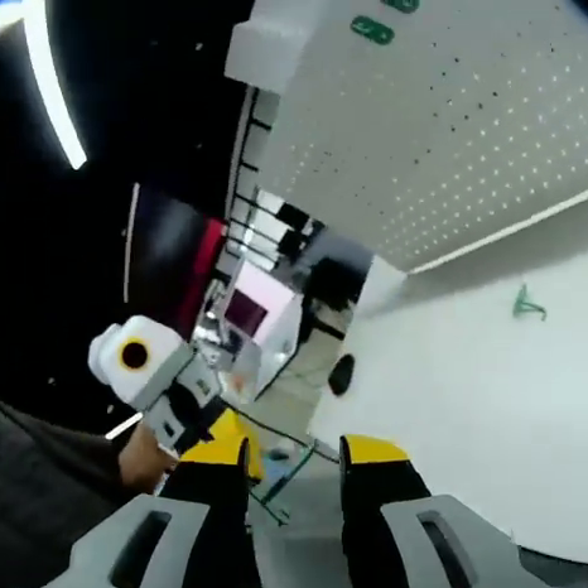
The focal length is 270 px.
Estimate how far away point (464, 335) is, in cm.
31.9
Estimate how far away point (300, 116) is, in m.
0.29
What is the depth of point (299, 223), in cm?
299.1
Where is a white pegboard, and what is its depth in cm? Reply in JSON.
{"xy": [422, 144], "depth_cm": 25.6}
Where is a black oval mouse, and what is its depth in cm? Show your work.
Pixel: (341, 377)
Opposite edges: (334, 394), (347, 355)
Size in pixels = sqrt((347 - 334)^2 + (394 - 355)^2) = 41 px
Physical size: about 9.6 cm
Distance = focal length * physical size / size in pixels = 270 * 9.6 / 41 = 63.2 cm
